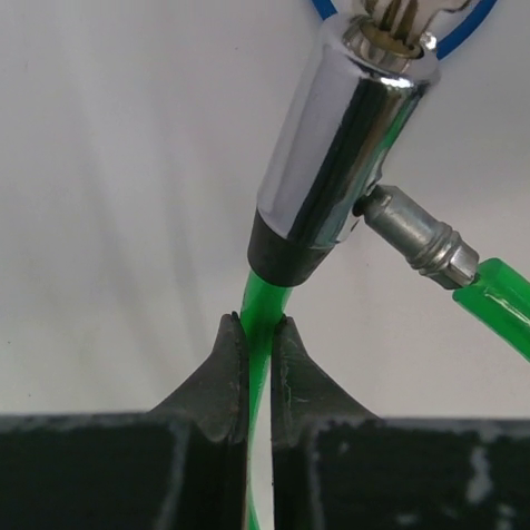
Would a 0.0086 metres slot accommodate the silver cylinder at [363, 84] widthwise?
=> No
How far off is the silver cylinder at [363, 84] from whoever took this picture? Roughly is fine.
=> 8 centimetres
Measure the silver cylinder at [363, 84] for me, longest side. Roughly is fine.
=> 4 centimetres
